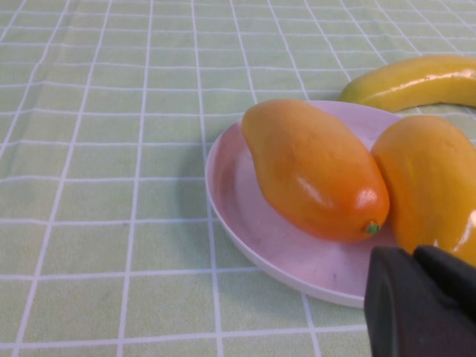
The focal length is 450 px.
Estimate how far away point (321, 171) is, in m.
0.239
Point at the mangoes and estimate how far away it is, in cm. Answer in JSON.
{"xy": [312, 175], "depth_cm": 23.9}
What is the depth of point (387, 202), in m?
0.244
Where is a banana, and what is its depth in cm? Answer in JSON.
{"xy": [416, 78], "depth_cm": 38.8}
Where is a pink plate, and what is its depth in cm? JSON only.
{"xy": [245, 216], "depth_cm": 29.1}
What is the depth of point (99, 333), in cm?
22.8
